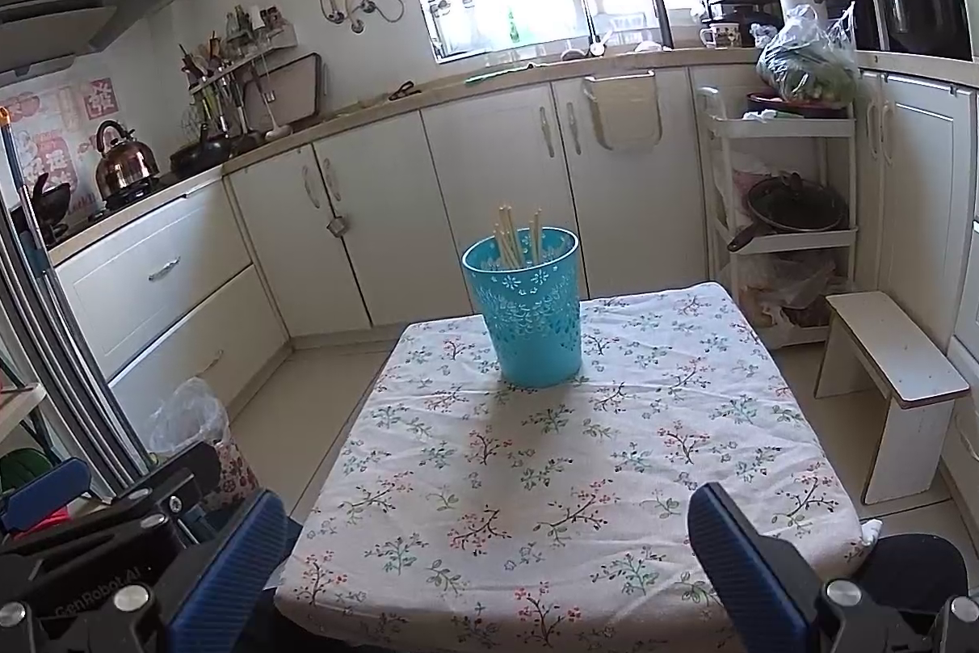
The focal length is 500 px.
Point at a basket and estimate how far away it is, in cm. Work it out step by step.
Location: (530, 306)
Endpoints: (484, 317), (578, 302)
Size in the image = √((578 − 484)² + (317 − 302)²) = 95 px
Actual size ≈ 10.6 cm
Depth = focal length × actual size ÷ size in the image = 500 × 10.6 ÷ 95 = 55.8 cm
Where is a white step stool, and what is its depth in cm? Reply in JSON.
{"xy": [876, 343], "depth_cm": 71.7}
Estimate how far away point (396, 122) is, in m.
1.268
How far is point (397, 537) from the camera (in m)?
0.423
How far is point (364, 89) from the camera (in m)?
1.701
